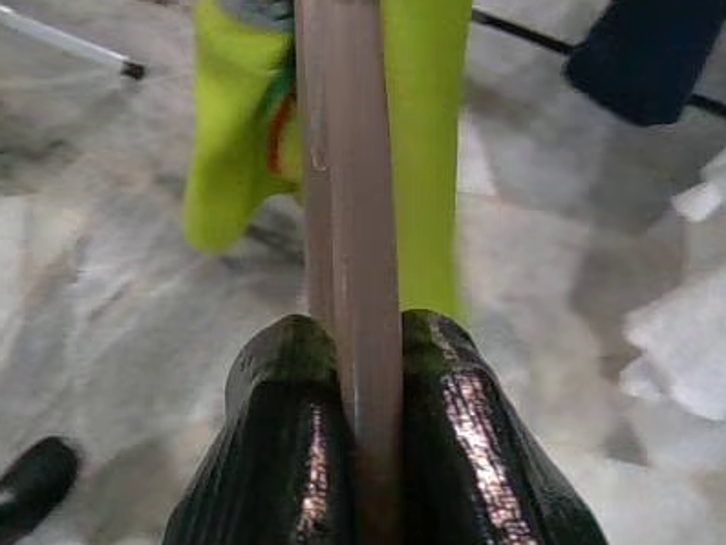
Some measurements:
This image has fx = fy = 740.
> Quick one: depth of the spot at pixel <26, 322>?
Approximately 83 cm.
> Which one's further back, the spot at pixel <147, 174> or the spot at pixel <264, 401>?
The spot at pixel <147, 174>.
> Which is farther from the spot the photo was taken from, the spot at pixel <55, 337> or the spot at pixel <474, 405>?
The spot at pixel <55, 337>.
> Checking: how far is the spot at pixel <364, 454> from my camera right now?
Approximately 7 cm.
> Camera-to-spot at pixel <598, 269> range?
Approximately 93 cm.
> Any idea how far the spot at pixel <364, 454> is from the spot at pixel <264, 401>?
Approximately 1 cm.
